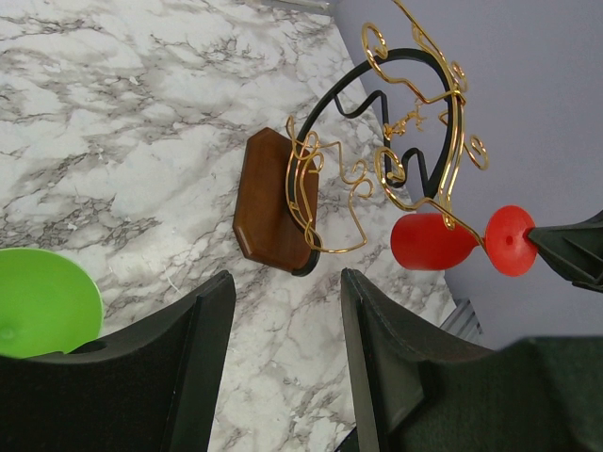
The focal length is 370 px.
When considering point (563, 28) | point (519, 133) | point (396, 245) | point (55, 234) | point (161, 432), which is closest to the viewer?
point (161, 432)

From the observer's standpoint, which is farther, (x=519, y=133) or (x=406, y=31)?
(x=406, y=31)

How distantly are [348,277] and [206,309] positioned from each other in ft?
0.173

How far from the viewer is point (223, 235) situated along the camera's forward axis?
19.16 inches

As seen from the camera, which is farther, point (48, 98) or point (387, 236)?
point (387, 236)

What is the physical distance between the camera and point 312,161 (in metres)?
0.609

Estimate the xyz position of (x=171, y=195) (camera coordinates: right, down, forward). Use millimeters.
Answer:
(-164, -44, 454)

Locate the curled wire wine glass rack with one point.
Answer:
(303, 193)

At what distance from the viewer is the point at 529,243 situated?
0.390 meters

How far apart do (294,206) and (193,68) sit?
0.246 m

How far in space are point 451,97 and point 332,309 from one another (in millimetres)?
349

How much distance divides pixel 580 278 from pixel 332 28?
0.681 metres

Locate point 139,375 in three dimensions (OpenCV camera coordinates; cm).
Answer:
(-2.8, 2.5, 6.3)

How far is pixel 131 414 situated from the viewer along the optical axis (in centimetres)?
6.1

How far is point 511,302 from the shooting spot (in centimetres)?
78.5

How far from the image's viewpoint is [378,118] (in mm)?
822

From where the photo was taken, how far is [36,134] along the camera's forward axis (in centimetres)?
37.4

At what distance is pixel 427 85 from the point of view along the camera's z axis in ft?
2.500
